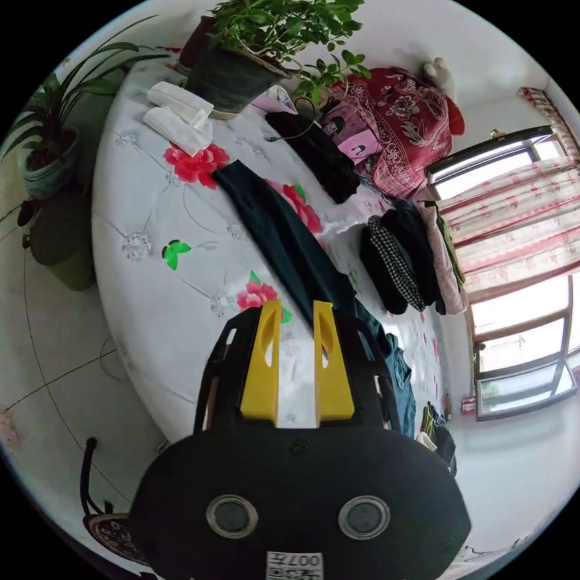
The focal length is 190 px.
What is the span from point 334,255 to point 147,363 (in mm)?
496

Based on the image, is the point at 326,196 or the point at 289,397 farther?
the point at 326,196

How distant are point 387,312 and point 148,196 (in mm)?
830

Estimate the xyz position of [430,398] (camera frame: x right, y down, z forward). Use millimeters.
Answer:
(1097, 842, 1047)

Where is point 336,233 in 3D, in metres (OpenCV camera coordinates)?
(0.149, -0.182, 0.578)

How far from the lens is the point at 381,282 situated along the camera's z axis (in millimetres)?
651

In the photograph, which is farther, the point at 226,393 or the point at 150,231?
the point at 150,231

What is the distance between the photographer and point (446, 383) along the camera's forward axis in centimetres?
179.1

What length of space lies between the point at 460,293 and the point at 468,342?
6.457 feet

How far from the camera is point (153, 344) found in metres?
0.19

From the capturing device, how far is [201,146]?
28.9 centimetres

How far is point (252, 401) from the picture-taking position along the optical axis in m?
0.06

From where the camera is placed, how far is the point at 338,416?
57 millimetres

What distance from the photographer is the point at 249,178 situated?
14.34 inches

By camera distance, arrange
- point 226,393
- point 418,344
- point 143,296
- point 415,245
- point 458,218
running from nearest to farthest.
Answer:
point 226,393
point 143,296
point 415,245
point 418,344
point 458,218

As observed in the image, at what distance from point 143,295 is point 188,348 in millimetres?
89

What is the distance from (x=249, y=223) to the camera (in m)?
0.34

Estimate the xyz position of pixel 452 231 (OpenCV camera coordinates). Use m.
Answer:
(1.700, -0.650, 1.466)

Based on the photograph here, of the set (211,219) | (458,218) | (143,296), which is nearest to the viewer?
(143,296)

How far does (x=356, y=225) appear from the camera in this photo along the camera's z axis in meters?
0.73

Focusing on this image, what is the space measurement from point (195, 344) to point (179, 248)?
5.33 inches

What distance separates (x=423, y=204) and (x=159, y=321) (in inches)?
27.60

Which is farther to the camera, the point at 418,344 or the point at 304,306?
the point at 418,344
